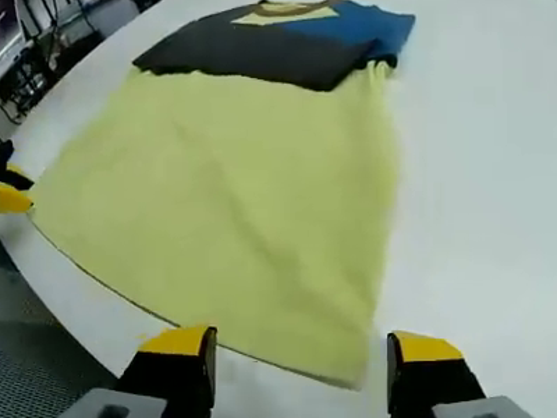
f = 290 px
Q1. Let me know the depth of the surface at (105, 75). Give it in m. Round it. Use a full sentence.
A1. Looking through the camera, the surface at (105, 75) is about 0.39 meters away.

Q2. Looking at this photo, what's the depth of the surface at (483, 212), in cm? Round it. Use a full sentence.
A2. The surface at (483, 212) has a depth from the camera of 14 centimeters.

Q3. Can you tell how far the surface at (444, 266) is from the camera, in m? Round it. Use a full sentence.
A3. The z-distance from the camera to the surface at (444, 266) is 0.13 meters.

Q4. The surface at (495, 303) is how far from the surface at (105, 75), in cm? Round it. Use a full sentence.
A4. The actual distance between the surface at (105, 75) and the surface at (495, 303) is close to 55 centimeters.

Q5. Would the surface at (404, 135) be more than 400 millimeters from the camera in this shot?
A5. no

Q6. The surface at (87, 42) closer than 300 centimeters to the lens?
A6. yes

